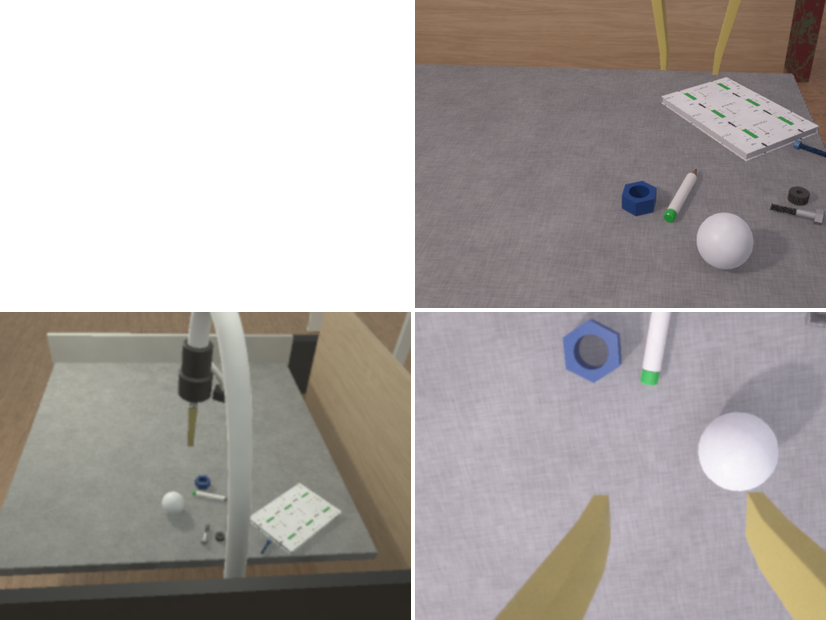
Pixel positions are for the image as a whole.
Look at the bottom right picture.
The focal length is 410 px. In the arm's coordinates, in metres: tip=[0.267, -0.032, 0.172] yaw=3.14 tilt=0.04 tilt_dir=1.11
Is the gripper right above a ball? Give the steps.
Ball: pixel (738, 452)
Spot straight below the gripper: (668, 392)
Gap right in the image ≈ 0.045 m
Gap up in the image ≈ -0.030 m
Image right, in the arm's axes = (cos(yaw), sin(yaw)) = (cos(3.14), sin(3.14)) = (-1.000, 0.002)
Image up, in the arm's axes = (-sin(yaw), cos(yaw)) = (-0.002, -1.000)
Move = gap right × image right + gap up × image up = 0.045 × (-1.000, 0.002) + (-0.030) × (-0.002, -1.000) = (-0.045, 0.030) m
Goal = tip + move = (0.267, -0.032) + (-0.045, 0.030) = (0.222, -0.002) m
Length of the move = √((-0.045)² + 0.030²) = 0.054 m
Lined up (within 0.02 m)? 0.054 ≥ 0.02, so no
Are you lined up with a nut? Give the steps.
Nut: pixel (576, 357)
Spot straight below the gripper: (668, 392)
Gap right in the image ≈ -0.066 m
Gap up in the image ≈ 0.030 m
Image right, in the arm's axes = (cos(yaw), sin(yaw)) = (cos(3.14), sin(3.14)) = (-1.000, 0.002)
Image up, in the arm's axes = (-sin(yaw), cos(yaw)) = (-0.002, -1.000)
Move = gap right × image right + gap up × image up = -0.066 × (-1.000, 0.002) + 0.030 × (-0.002, -1.000) = (0.066, -0.030) m
Goal = tip + move = (0.267, -0.032) + (0.066, -0.030) = (0.333, -0.062) m
Length of the move = √(0.066² + (-0.030)²) = 0.072 m
Lined up (within 0.02 m)? 0.072 ≥ 0.02, so no
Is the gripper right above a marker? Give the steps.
Marker: pixel (661, 313)
Spot straight below the gripper: (668, 392)
Gap right in the image ≈ -0.005 m
Gap up in the image ≈ 0.059 m
Image right, in the arm's axes = (cos(yaw), sin(yaw)) = (cos(3.14), sin(3.14)) = (-1.000, 0.002)
Image up, in the arm's axes = (-sin(yaw), cos(yaw)) = (-0.002, -1.000)
Move = gap right × image right + gap up × image up = -0.005 × (-1.000, 0.002) + 0.059 × (-0.002, -1.000) = (0.005, -0.059) m
Goal = tip + move = (0.267, -0.032) + (0.005, -0.059) = (0.272, -0.091) m
Length of the move = √(0.005² + (-0.059)²) = 0.059 m
Lined up (within 0.02 m)? 0.059 ≥ 0.02, so no
